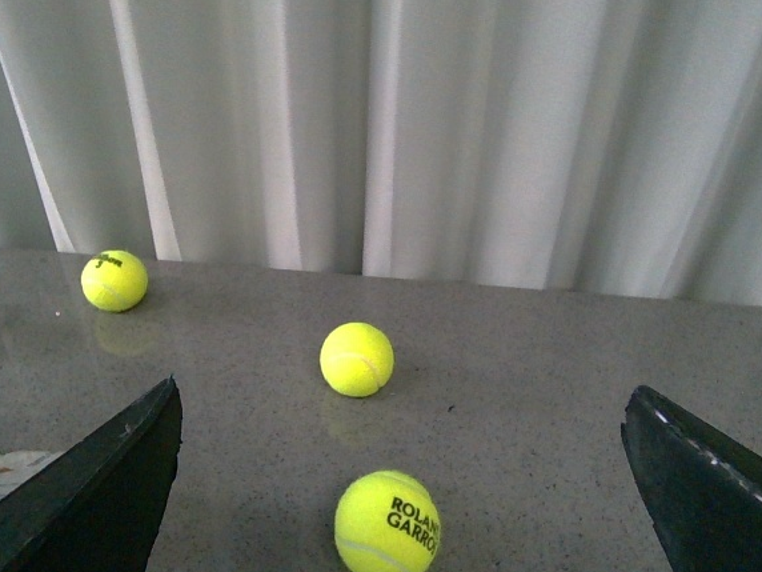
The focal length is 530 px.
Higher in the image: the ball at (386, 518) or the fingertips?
the fingertips
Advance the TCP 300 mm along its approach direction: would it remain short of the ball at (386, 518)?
no
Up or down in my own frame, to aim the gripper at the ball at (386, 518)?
down
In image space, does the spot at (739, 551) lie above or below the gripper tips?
below
